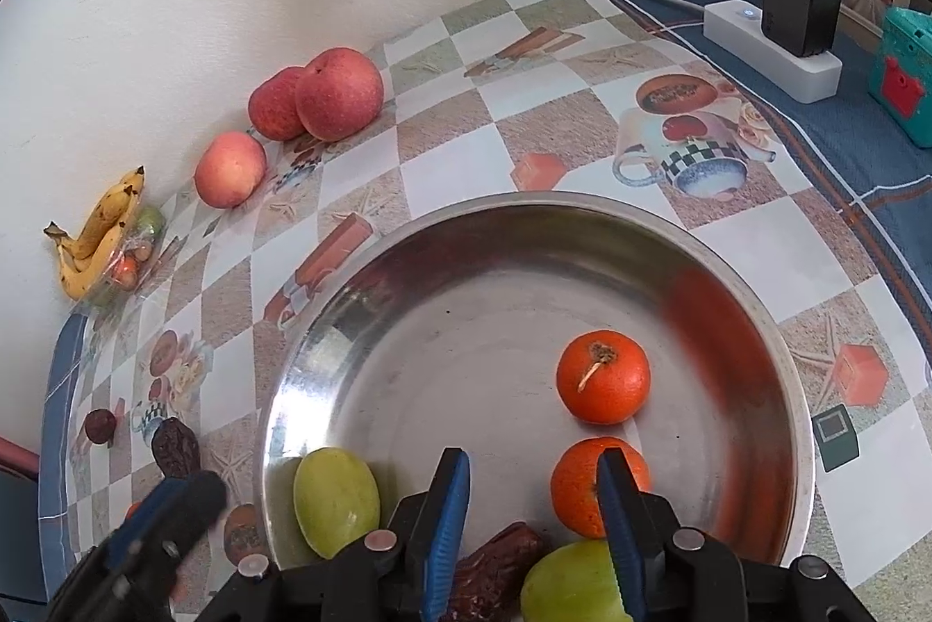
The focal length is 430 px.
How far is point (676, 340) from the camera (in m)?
0.171
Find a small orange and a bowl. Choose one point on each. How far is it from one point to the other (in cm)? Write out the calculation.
Small orange: at (602, 379), depth: about 14.8 cm
Bowl: at (440, 333), depth: about 20.5 cm
Difference in the image plane: about 7.1 cm
Depth difference = 20.5 - 14.8 = 5.7 cm
Distance = sqrt(difference in the image plane^2 + depth difference^2) = sqrt(7.1^2 + 5.7^2) = 9.1 cm
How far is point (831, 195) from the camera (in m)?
0.177
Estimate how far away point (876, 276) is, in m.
0.157
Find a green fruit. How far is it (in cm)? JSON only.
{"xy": [571, 602], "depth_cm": 11.9}
